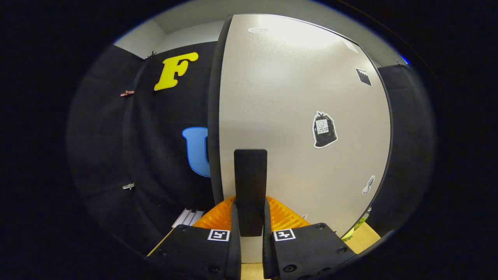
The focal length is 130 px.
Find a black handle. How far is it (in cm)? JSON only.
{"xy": [251, 187], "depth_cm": 11.7}
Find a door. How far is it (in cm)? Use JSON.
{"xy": [295, 117], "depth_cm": 14.5}
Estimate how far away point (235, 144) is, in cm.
14.8
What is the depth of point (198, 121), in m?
0.56
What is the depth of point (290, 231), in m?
0.07
